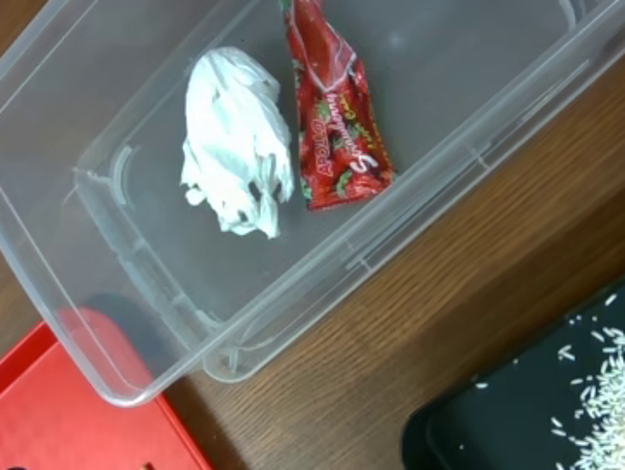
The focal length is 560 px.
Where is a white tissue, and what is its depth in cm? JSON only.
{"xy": [237, 132], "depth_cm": 31.6}
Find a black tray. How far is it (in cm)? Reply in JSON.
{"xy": [482, 450], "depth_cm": 30.6}
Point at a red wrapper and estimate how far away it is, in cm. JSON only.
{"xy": [344, 165], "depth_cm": 30.6}
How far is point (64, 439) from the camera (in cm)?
38.7
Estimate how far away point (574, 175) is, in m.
0.294
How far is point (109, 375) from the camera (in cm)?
26.3
